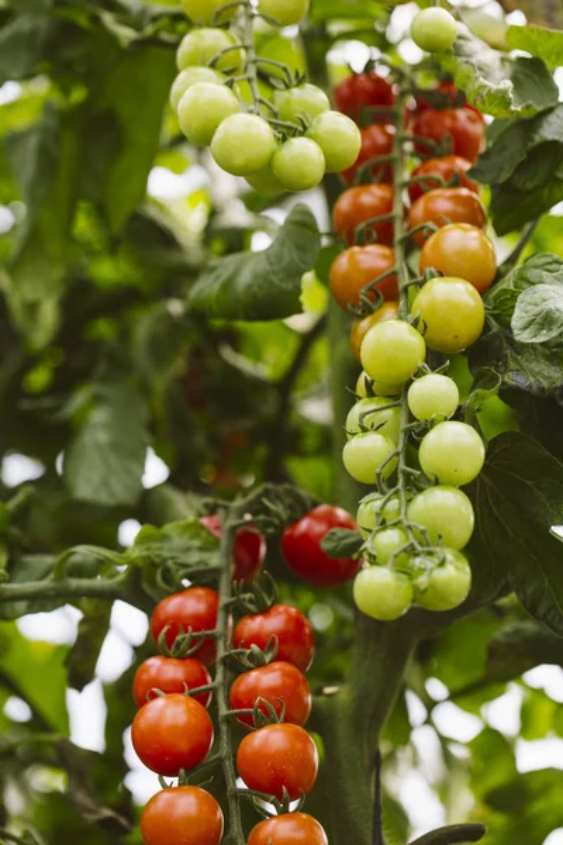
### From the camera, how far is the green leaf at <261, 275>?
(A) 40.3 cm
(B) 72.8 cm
(B) 72.8 cm

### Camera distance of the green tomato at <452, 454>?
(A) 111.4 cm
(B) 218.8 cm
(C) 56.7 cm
(C) 56.7 cm

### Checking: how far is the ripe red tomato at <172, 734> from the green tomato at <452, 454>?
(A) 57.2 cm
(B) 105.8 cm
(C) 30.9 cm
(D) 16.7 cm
(D) 16.7 cm

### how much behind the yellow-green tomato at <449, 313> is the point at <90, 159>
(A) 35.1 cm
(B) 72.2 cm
(A) 35.1 cm

